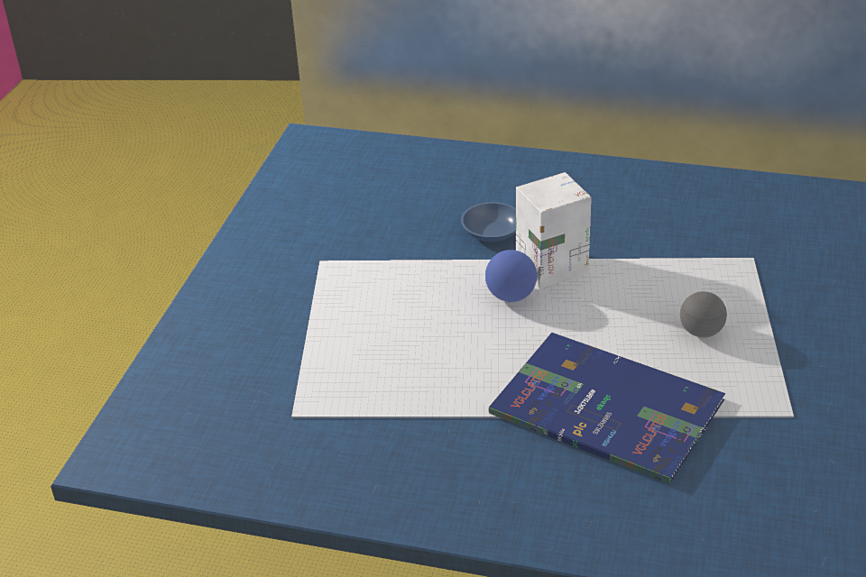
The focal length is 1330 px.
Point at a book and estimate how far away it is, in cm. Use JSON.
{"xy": [609, 406], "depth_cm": 153.2}
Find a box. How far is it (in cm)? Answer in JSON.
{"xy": [554, 228], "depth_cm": 167.7}
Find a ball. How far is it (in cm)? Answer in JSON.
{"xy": [511, 276], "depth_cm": 166.4}
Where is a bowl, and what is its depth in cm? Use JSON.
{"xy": [490, 221], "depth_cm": 185.2}
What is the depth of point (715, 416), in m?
1.528
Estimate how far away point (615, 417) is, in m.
1.517
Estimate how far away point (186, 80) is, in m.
4.187
